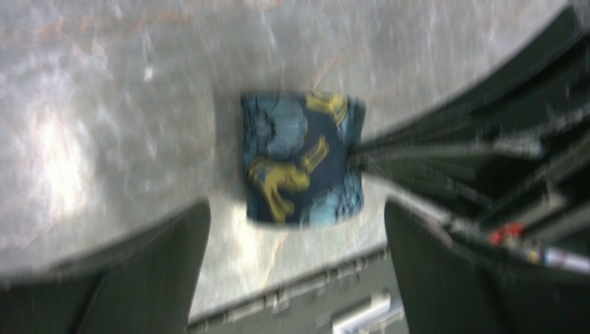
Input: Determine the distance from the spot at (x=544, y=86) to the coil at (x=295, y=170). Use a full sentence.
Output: The Euclidean distance from the spot at (x=544, y=86) to the coil at (x=295, y=170) measures 4.3 inches.
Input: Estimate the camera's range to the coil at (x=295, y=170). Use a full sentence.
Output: Judging by eye, the coil at (x=295, y=170) is 6.1 inches from the camera.
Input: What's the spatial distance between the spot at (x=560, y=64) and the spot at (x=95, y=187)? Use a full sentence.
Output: Going straight from the spot at (x=560, y=64) to the spot at (x=95, y=187) covers 8.8 inches.
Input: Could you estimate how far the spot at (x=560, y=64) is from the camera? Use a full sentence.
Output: The estimated depth of the spot at (x=560, y=64) from the camera is 4.5 inches.
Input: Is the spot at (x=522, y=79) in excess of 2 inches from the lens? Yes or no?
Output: yes
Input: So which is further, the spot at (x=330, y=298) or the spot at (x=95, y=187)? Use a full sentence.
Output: Given the spot at (x=330, y=298) and the spot at (x=95, y=187), the farther one from the lens is the spot at (x=330, y=298).
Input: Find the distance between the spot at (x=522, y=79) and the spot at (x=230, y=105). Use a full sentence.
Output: Between the spot at (x=522, y=79) and the spot at (x=230, y=105), the distance is 6.1 inches.
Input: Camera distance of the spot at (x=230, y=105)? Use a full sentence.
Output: The spot at (x=230, y=105) appears at a camera distance of 7.6 inches.
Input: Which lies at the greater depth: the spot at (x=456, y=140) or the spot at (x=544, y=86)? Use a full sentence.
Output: Between the spot at (x=456, y=140) and the spot at (x=544, y=86), the more distant from the lens is the spot at (x=456, y=140).
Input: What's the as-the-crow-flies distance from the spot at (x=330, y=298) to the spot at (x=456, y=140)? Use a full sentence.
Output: The vector from the spot at (x=330, y=298) to the spot at (x=456, y=140) has a length of 7.1 inches.
